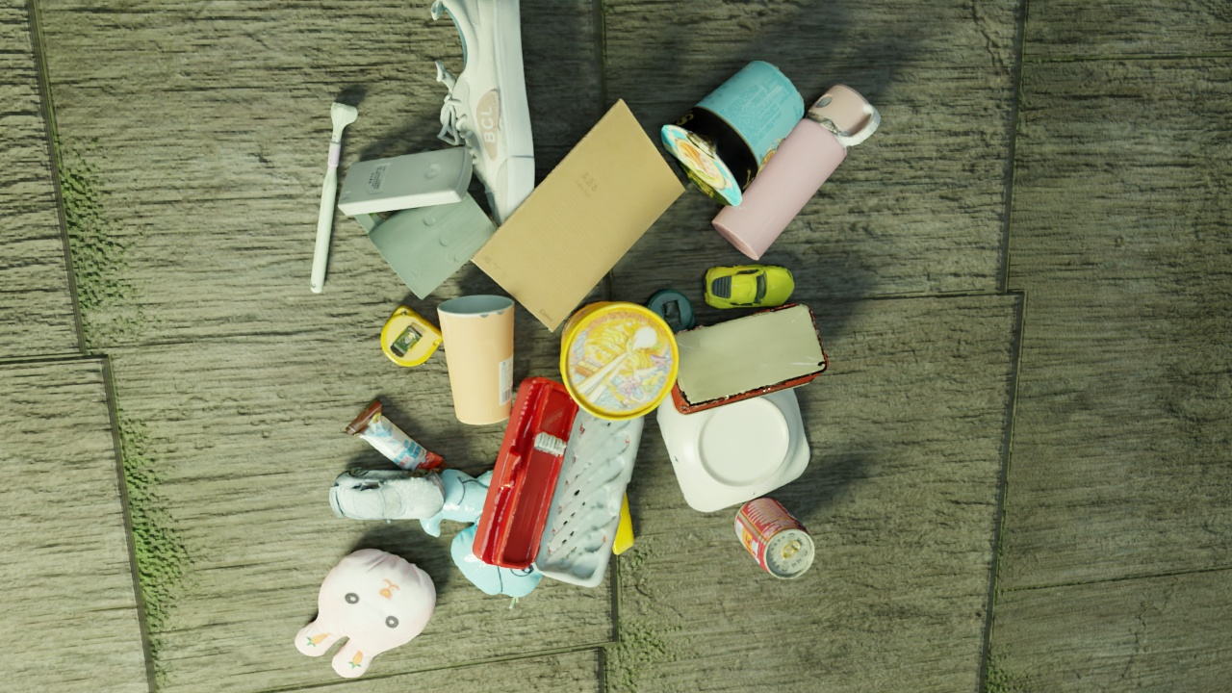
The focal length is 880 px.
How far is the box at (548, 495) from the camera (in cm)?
94.4
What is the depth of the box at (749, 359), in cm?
95.4
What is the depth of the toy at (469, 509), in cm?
97.1
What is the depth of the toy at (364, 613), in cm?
96.0
